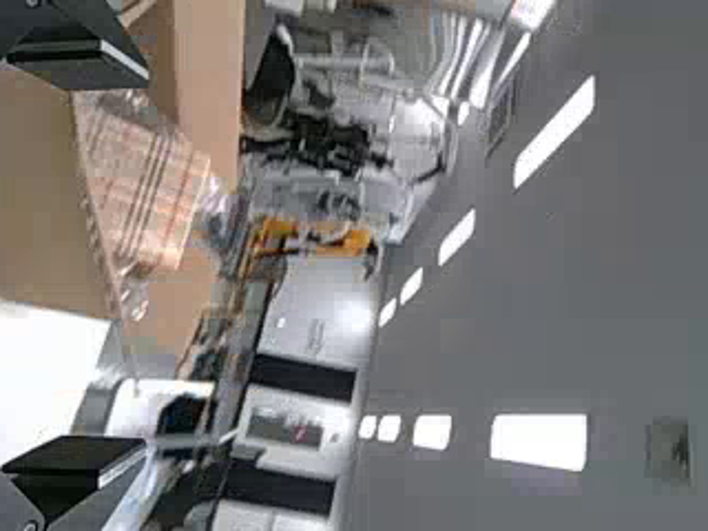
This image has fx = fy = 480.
closer: point (186, 180) or point (470, 169) ... point (186, 180)
farther from camera (point (386, 456) vs point (552, 178)) ... point (386, 456)
distance from camera to point (461, 98) ... 5.3 m
real distance point (509, 215) to point (461, 98) ... 1.6 m
point (505, 71) depth ... 5.1 m
depth reading for point (509, 215) ... 4.6 m
